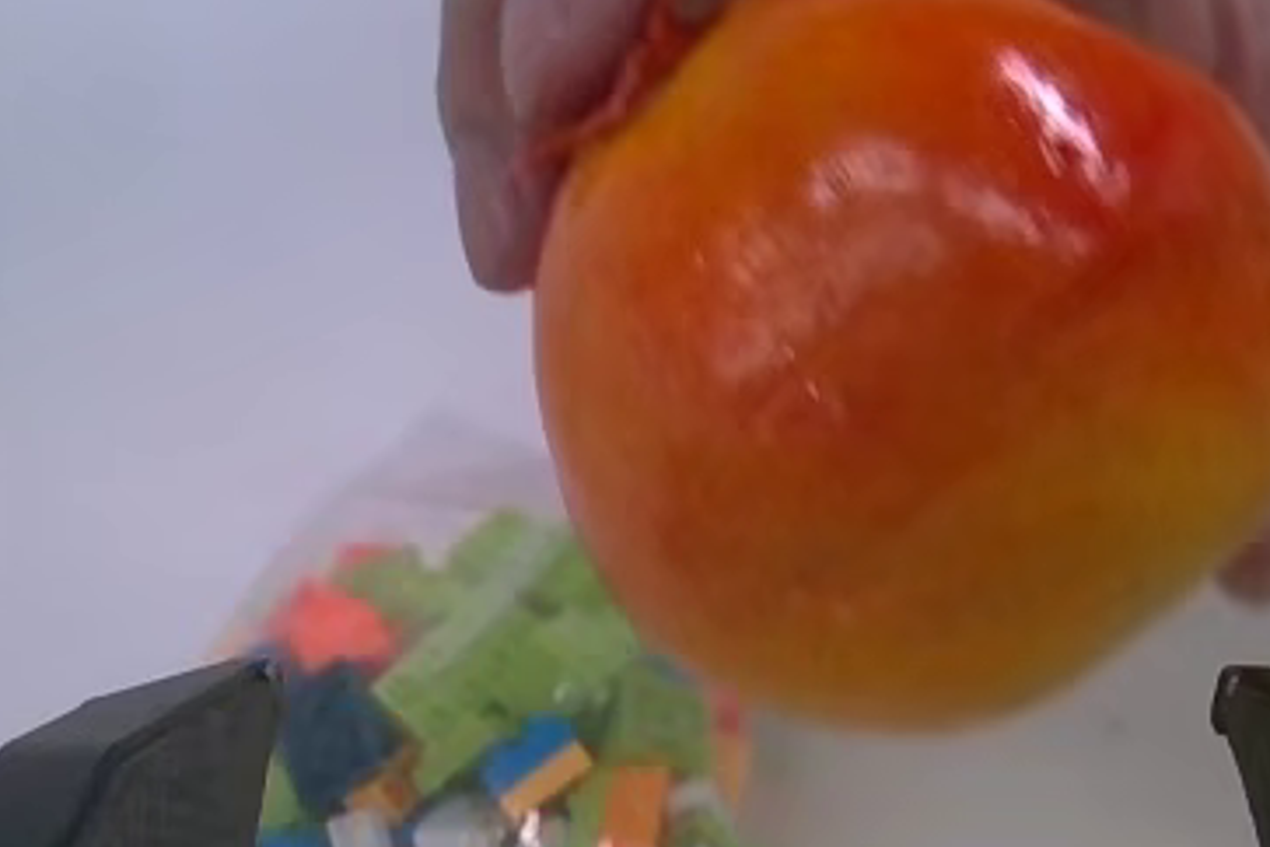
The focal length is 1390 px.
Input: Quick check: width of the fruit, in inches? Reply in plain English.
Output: About 2.5 inches across.
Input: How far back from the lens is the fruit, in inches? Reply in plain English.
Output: Depth: 3.9 inches.
